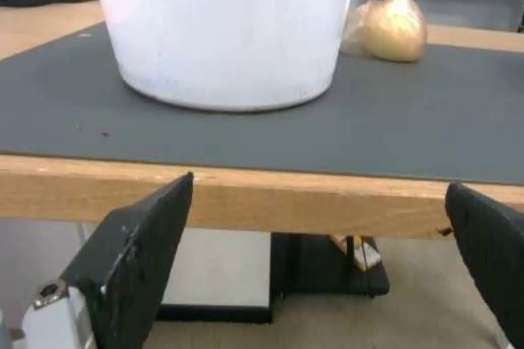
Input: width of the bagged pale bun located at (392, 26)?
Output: About 0.083 metres.
